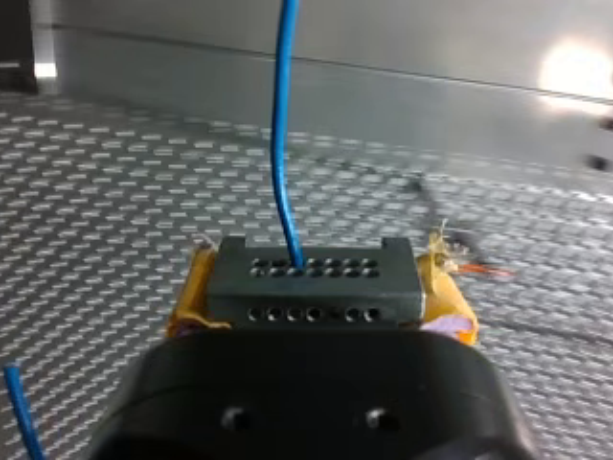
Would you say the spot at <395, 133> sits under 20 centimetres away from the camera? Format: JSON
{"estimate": false}
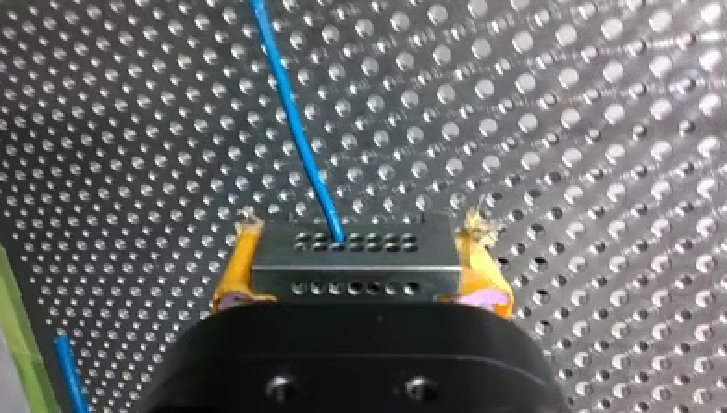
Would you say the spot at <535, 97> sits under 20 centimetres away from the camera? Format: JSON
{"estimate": false}
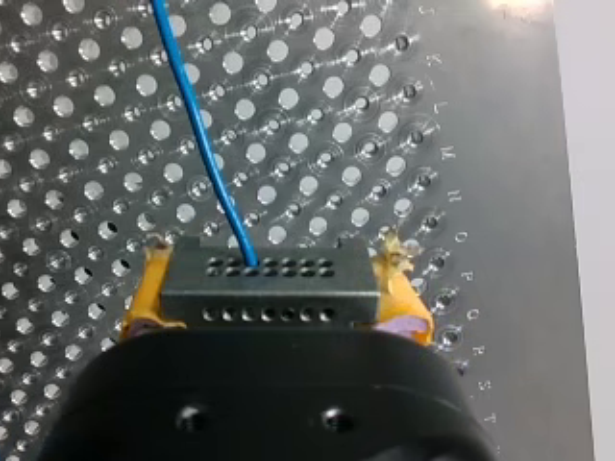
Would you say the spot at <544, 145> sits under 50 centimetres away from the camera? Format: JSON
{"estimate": true}
